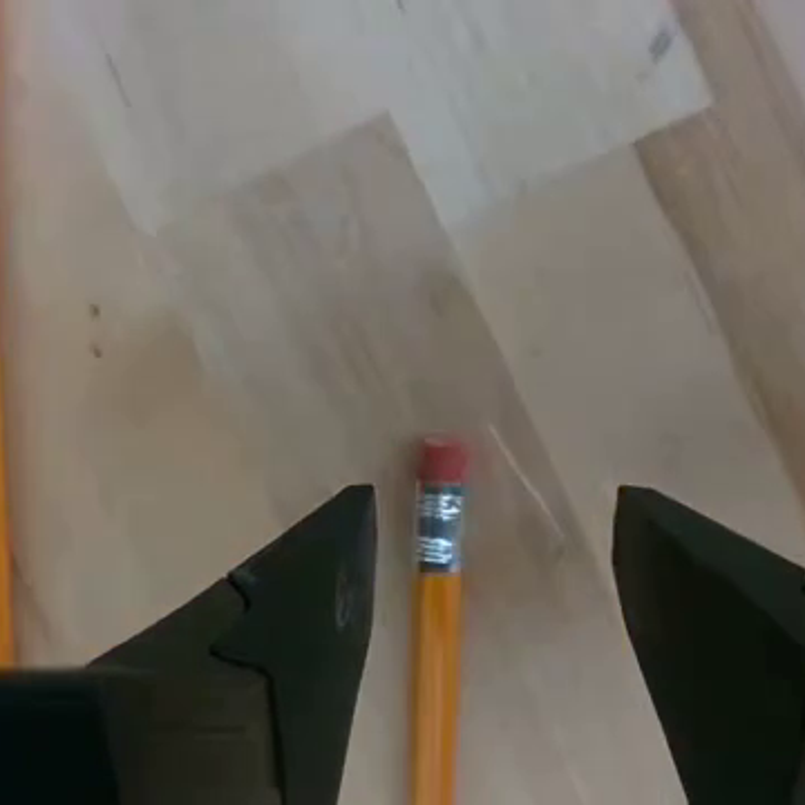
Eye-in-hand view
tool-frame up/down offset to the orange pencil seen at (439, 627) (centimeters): 1.9 down
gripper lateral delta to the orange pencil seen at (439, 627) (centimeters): 1.0 to the left
